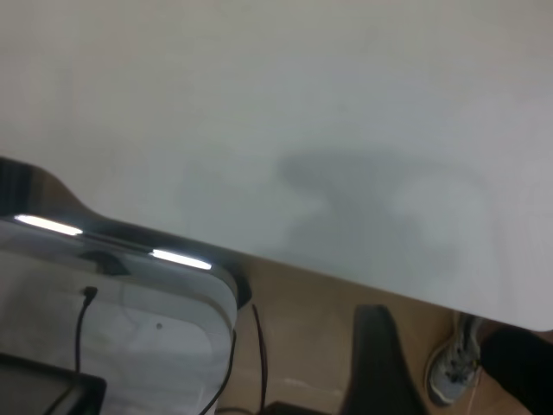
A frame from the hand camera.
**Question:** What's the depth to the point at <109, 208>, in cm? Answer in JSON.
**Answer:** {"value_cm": 41.6}

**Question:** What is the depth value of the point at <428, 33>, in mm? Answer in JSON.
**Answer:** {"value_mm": 408}

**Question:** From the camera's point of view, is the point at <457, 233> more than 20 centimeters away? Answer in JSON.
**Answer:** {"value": true}

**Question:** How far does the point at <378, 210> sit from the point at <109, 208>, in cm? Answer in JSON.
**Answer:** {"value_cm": 21.4}

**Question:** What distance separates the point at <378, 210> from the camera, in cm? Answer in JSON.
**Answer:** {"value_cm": 42.1}

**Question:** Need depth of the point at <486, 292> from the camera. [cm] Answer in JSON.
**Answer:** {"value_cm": 42.9}

